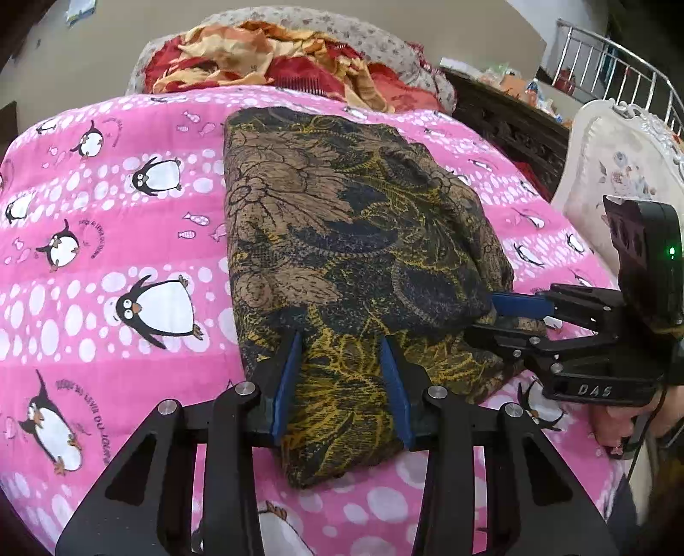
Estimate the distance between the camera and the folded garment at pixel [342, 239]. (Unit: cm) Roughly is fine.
about 14 centimetres
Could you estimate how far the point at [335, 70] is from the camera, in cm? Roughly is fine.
about 63 centimetres
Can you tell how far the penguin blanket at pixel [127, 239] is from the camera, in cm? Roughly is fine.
about 15 centimetres
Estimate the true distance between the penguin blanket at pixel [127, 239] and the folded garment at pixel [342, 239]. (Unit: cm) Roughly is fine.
about 16 centimetres
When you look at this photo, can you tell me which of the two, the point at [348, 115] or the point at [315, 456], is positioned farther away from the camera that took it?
the point at [348, 115]
